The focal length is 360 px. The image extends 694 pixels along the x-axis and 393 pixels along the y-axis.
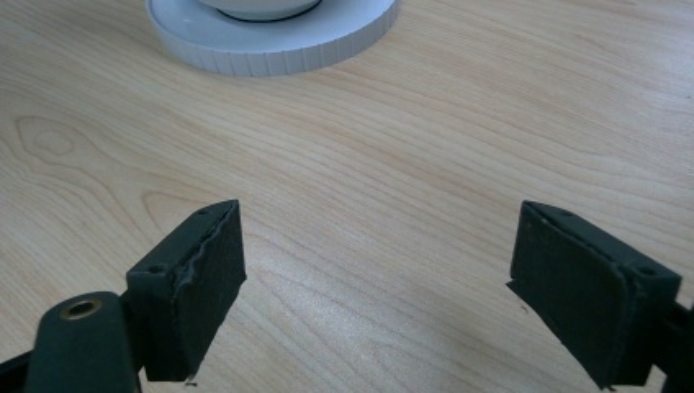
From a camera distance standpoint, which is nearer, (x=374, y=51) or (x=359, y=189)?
(x=359, y=189)

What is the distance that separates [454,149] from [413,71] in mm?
61

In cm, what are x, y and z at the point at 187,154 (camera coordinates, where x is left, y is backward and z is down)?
(7.6, -17.0, -2.0)

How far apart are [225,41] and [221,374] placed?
171 millimetres

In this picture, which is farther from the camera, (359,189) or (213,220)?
(359,189)

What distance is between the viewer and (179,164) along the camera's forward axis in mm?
166

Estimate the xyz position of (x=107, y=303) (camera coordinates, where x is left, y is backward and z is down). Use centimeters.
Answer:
(4.2, -6.2, 1.9)

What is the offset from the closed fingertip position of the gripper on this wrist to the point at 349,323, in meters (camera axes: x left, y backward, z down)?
(0.008, -0.011, 0.038)

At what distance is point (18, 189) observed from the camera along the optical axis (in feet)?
0.522

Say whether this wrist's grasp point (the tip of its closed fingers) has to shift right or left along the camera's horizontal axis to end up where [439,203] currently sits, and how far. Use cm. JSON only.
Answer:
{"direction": "right", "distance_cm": 3.1}

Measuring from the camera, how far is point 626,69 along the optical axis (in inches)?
7.85

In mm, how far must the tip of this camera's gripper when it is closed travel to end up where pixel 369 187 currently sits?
46

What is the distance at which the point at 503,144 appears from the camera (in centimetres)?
17.0

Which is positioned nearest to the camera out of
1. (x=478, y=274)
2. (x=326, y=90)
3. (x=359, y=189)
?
(x=478, y=274)

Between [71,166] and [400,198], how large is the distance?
0.506 ft

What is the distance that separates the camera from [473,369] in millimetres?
115

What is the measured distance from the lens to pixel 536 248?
0.086m

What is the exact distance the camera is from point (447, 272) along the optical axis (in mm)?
134

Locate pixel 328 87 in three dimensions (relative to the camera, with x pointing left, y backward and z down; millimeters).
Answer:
(10, -196, -60)

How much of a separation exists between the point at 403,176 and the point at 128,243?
11.8 centimetres

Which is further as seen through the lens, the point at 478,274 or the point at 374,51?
the point at 374,51

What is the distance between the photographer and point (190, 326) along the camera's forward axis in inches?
2.67

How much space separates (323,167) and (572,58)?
163mm

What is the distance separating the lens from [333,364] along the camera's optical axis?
11.6 centimetres

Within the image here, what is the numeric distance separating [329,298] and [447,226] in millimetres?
56

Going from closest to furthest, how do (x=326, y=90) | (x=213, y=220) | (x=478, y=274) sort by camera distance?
(x=213, y=220) → (x=478, y=274) → (x=326, y=90)

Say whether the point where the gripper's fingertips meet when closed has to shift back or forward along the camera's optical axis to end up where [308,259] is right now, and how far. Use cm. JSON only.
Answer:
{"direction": "forward", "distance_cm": 2.5}
